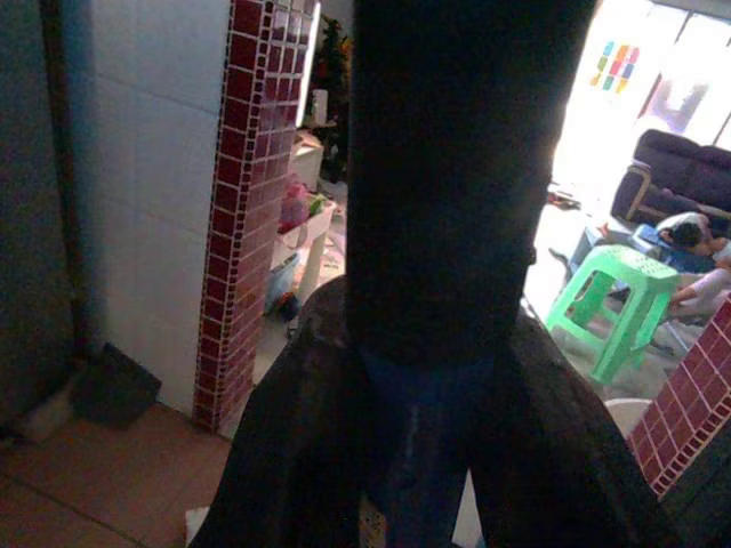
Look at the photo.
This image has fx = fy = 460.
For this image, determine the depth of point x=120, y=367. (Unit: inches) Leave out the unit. 41.4
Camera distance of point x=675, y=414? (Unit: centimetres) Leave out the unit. 84.8
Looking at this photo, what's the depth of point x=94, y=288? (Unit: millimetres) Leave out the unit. 1011
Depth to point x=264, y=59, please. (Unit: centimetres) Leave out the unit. 69.6
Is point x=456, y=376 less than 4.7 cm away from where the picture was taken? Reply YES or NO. NO
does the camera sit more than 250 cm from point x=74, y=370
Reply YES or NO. NO
